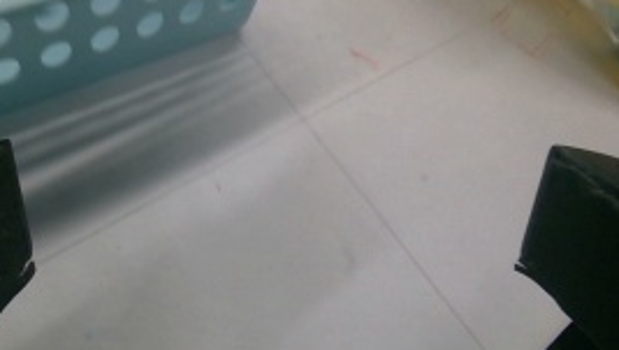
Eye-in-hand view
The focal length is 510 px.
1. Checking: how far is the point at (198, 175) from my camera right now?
Maybe 0.159 m.
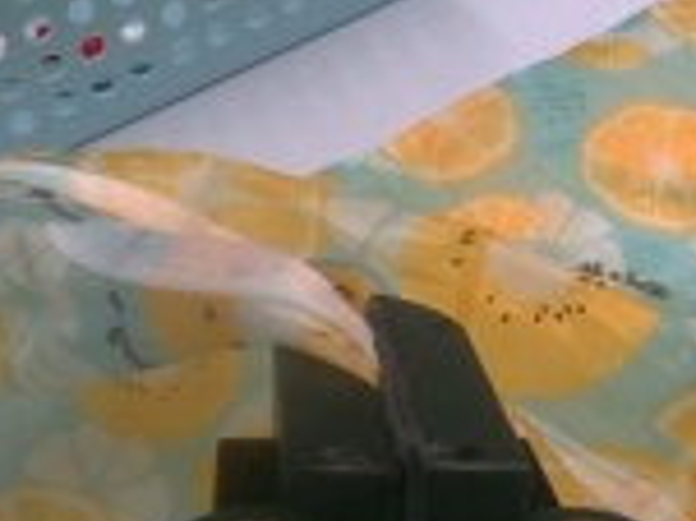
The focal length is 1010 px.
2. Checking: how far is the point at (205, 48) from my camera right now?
Maybe 0.346 m.
